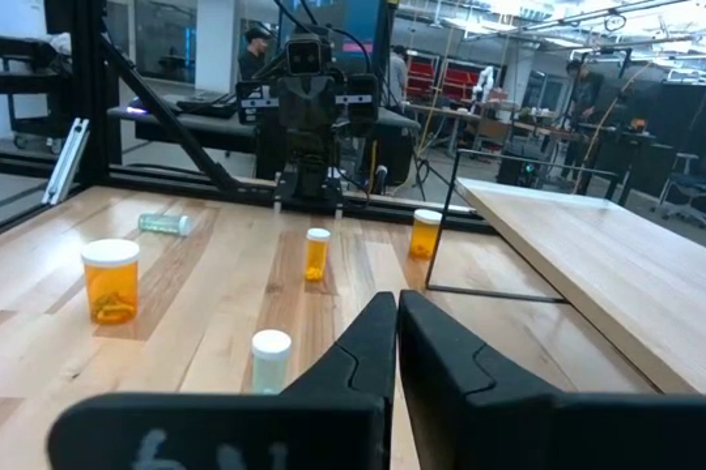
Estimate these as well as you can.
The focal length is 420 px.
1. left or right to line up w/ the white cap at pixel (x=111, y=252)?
left
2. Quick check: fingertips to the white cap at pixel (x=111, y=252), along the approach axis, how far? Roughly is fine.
0.24 m
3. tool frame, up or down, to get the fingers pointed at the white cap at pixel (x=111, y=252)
down
